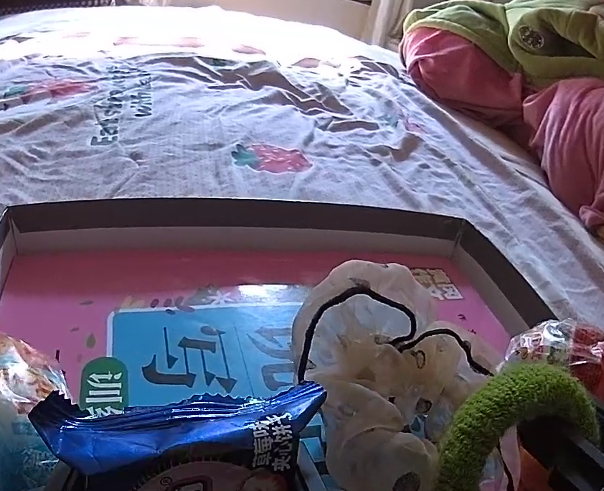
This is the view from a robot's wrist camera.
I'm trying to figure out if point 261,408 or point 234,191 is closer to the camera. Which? point 261,408
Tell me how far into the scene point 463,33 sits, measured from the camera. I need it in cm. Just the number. 86.7
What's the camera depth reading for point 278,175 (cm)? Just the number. 36.3
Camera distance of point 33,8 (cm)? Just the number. 131.1
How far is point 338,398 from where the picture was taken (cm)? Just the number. 13.5
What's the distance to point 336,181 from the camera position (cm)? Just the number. 38.7
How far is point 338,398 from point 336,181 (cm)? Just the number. 27.3
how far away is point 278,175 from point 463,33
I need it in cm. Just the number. 76.8
